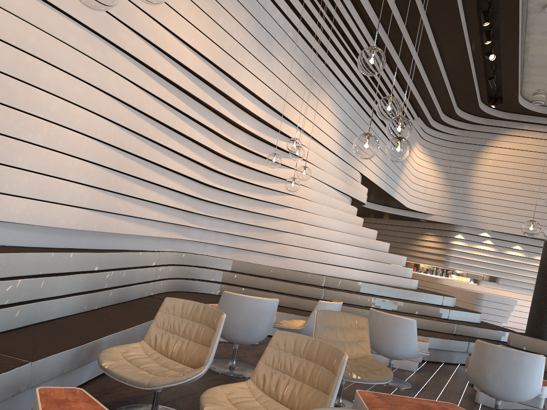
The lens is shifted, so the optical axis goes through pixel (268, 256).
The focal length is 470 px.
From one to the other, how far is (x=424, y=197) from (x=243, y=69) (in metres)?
9.77

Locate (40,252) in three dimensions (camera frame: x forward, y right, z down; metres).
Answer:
(3.27, -1.58, -0.02)

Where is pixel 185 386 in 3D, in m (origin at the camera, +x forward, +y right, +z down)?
(3.80, -0.66, 1.06)

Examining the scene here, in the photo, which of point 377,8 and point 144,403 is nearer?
point 144,403

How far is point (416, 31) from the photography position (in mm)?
8749

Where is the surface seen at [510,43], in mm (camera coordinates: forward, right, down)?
(9241, 4766, -4170)

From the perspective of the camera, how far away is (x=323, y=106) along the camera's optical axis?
7.03 m

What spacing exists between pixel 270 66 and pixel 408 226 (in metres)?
10.9

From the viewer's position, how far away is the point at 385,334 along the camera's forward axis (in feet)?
16.2

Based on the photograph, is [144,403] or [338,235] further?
[338,235]

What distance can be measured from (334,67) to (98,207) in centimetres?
473

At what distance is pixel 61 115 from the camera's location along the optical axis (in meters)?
3.27

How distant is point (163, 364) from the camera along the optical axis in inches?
122

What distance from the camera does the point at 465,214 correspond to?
13.5 meters

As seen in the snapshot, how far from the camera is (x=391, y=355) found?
4960 millimetres

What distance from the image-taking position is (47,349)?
2.89 meters

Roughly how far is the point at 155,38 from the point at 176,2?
0.40 metres

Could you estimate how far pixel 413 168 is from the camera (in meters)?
13.0

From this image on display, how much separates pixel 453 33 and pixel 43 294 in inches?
346

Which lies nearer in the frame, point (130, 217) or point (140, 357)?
point (140, 357)

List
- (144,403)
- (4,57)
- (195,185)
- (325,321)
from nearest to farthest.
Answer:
(4,57) → (144,403) → (325,321) → (195,185)

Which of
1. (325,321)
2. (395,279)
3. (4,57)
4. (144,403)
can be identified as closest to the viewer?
(4,57)

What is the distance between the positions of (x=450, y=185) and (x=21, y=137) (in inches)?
498
